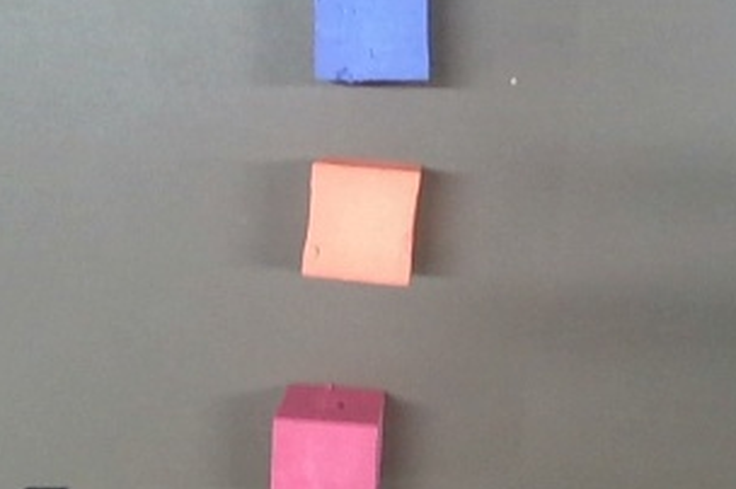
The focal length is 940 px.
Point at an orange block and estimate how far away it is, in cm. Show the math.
Pixel: (361, 202)
Opposite edges: (356, 282), (367, 164)
Apparent span = sqrt((367 - 356)**2 + (282 - 164)**2) = 119 px
Real span ~ 6.5 cm
Depth = focal length * real span / apparent span = 940 * 6.5 / 119 = 51.3 cm
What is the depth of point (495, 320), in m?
0.578
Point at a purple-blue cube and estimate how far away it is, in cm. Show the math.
Pixel: (371, 13)
Opposite edges: (316, 27), (428, 23)
Apparent span = sqrt((428 - 316)**2 + (27 - 23)**2) = 112 px
Real span ~ 5.9 cm
Depth = focal length * real span / apparent span = 940 * 5.9 / 112 = 49.5 cm
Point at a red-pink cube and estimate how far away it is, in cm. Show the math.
Pixel: (330, 424)
Opposite edges: (271, 449), (378, 457)
Apparent span = sqrt((378 - 271)**2 + (457 - 449)**2) = 107 px
Real span ~ 6.1 cm
Depth = focal length * real span / apparent span = 940 * 6.1 / 107 = 53.6 cm
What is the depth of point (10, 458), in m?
0.595
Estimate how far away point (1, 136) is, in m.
0.570
